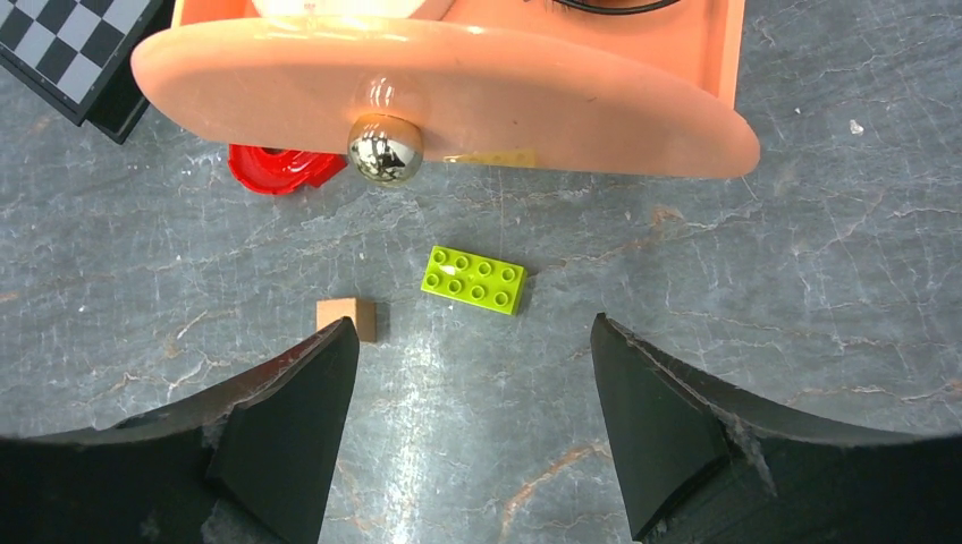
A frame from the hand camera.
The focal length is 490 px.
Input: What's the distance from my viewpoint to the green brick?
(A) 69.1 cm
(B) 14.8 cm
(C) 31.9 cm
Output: C
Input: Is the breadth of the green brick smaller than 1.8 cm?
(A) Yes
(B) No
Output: B
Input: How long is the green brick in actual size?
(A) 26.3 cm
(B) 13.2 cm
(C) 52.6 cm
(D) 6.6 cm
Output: D
